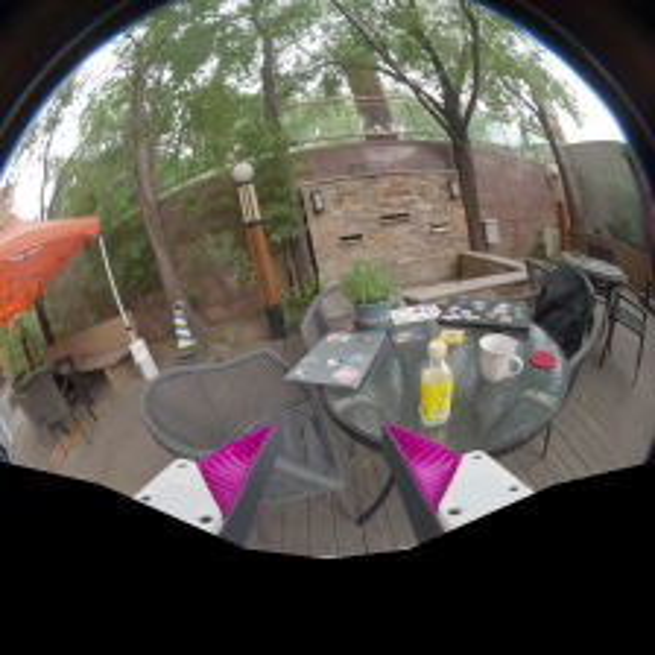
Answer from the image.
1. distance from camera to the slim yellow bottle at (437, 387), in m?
0.43
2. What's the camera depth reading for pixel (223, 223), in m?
2.88
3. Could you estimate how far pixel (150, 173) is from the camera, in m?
2.31
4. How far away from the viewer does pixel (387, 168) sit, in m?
3.03
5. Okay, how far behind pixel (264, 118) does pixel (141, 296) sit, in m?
0.50
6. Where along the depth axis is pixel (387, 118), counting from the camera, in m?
2.70
